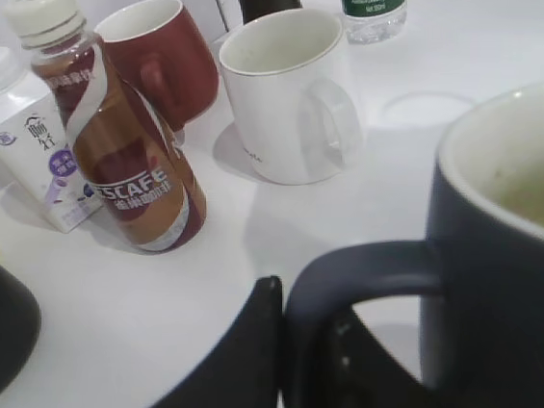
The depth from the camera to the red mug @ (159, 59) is 0.368 metres.
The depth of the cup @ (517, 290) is 0.078 metres.
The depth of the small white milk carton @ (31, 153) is 0.308 metres.
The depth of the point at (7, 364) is 0.263 metres.
